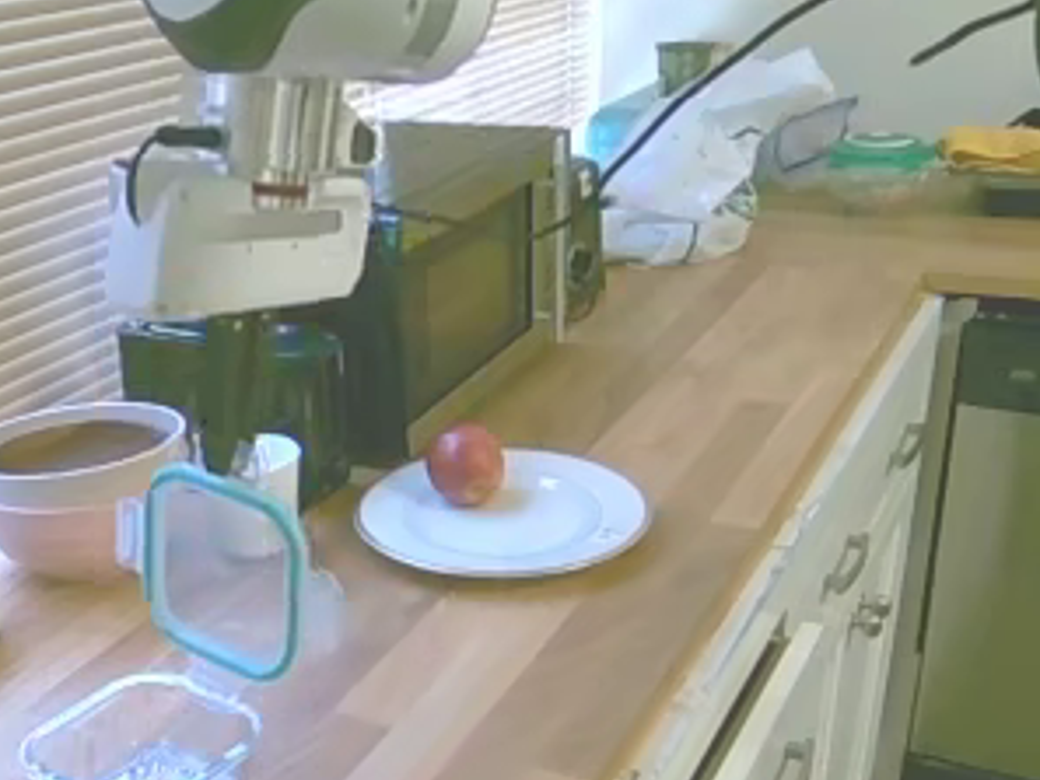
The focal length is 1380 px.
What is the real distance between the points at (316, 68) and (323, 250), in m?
0.182
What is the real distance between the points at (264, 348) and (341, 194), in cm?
10.0
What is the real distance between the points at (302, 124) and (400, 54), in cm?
8.9
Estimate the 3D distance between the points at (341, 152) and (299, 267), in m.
0.071
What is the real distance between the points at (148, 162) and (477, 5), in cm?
17.5
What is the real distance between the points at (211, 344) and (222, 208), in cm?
8.9
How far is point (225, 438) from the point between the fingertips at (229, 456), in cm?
1.6
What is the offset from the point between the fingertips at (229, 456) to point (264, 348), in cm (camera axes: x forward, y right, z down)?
-2.3, 2.2, -6.1
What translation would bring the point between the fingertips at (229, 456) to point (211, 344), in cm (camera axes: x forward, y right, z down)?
-3.6, -0.8, -6.1
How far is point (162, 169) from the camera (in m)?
0.695
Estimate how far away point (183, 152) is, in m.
0.710
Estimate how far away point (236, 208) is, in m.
0.734
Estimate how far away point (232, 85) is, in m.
0.710
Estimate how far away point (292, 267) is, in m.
0.787
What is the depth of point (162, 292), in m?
0.700
